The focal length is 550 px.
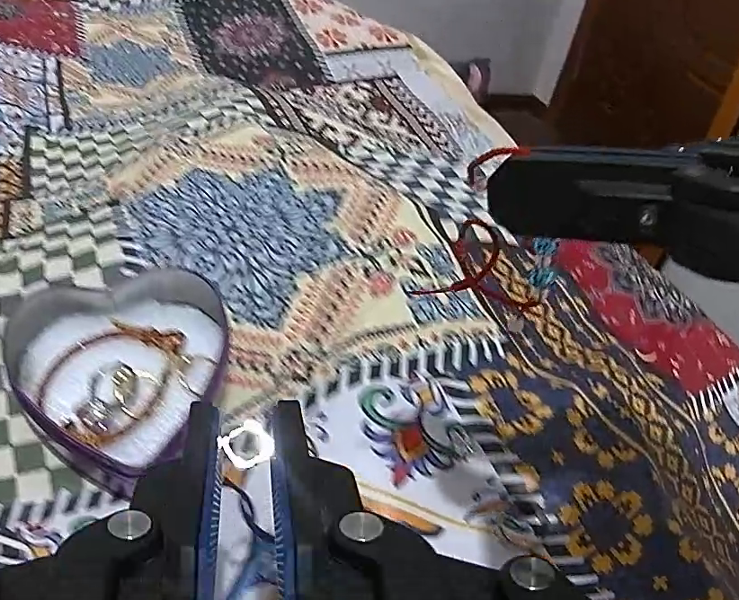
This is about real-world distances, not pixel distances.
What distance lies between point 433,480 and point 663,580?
0.11 meters

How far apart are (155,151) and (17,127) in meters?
0.16

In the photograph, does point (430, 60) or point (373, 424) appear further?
point (430, 60)

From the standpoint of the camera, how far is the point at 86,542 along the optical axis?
0.07 meters

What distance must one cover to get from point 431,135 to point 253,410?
438 millimetres

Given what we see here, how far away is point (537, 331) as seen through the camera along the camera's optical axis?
1.004 ft

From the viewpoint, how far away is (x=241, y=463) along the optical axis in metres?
0.21

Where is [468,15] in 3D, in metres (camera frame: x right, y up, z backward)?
(0.394, 0.986, -1.758)

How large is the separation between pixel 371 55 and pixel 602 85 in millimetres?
1600

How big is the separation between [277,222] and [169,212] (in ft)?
0.21

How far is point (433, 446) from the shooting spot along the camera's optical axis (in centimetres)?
21.5

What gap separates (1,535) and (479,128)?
602mm

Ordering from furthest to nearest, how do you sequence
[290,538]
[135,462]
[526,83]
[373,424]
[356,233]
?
[526,83], [356,233], [373,424], [135,462], [290,538]

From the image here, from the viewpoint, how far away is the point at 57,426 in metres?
0.18

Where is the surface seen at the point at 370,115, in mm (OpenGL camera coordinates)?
(7, 206, -599)

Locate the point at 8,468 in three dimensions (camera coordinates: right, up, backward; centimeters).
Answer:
(-15.1, -7.6, -19.2)

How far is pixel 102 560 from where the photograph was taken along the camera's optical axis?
6.5 cm

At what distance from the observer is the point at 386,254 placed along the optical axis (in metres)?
0.29

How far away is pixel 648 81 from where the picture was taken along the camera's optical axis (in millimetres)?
1683

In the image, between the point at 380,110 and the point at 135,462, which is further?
the point at 380,110

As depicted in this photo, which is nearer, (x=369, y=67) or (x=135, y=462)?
(x=135, y=462)

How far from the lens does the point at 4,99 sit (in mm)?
391

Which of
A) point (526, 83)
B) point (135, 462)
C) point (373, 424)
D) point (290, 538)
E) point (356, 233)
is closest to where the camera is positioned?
point (290, 538)
